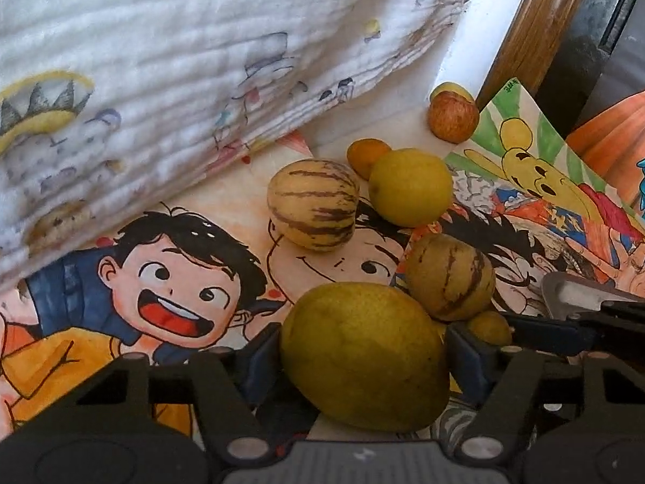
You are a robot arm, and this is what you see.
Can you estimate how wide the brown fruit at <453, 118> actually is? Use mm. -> The brown fruit at <453, 118>: about 63mm.
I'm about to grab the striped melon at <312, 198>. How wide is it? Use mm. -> I'd say 48mm.
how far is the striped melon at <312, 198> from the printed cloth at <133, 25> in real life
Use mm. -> About 124mm.
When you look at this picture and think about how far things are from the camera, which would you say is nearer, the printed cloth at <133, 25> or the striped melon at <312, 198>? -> The printed cloth, it seems.
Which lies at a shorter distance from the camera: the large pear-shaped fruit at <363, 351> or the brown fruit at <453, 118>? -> The large pear-shaped fruit is closer to the camera.
